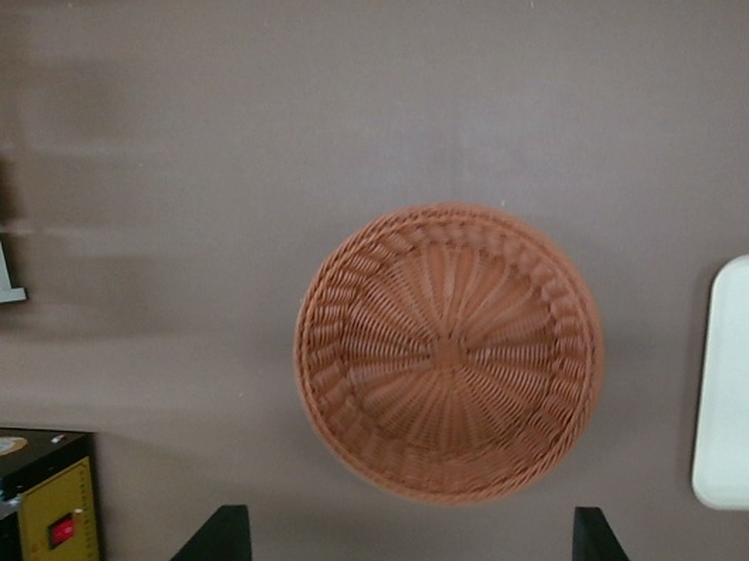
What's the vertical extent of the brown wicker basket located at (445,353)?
Around 5.8 centimetres.

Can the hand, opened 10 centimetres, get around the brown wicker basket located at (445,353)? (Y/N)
N.

